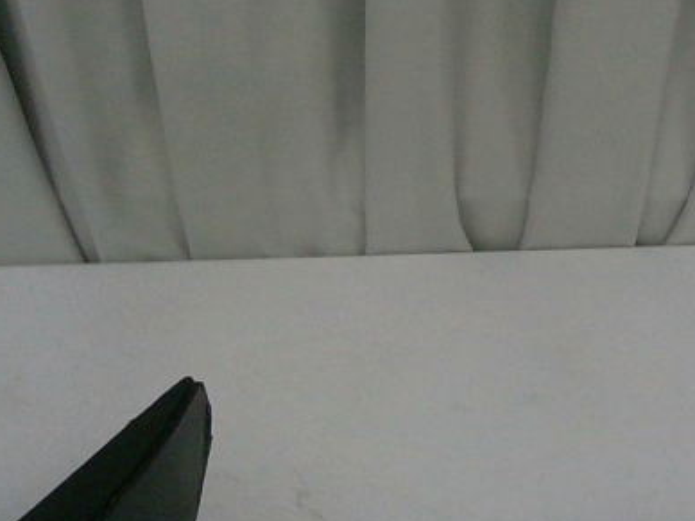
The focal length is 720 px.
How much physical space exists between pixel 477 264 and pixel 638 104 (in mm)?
185

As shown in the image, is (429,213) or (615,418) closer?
(615,418)

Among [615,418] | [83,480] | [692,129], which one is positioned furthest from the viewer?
[692,129]

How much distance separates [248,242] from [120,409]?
181 mm

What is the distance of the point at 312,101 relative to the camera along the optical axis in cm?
51.8

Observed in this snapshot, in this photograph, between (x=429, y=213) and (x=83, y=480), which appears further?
(x=429, y=213)

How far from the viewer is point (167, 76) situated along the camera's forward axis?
19.91 inches

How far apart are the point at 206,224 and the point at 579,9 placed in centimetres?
33.5

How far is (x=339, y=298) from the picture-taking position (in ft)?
1.869

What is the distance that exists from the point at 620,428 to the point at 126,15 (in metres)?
0.429

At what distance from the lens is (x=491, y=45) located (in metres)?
0.490

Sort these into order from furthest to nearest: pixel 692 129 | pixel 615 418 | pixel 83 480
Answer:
pixel 692 129 > pixel 615 418 > pixel 83 480

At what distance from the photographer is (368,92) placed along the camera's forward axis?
501 mm

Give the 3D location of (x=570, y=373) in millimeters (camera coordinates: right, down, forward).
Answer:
(153, 77, 482)

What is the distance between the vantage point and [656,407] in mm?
450

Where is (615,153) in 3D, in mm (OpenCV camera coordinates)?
(203, -81, 521)

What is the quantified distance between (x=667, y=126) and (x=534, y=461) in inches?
10.85

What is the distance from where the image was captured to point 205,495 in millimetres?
421

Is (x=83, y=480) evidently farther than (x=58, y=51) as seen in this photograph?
No

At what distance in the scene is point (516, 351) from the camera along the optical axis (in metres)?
0.503

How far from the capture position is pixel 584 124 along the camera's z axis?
507 mm

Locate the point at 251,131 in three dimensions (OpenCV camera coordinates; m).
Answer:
(-0.070, -0.096, 0.535)

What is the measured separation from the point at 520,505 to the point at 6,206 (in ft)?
1.501
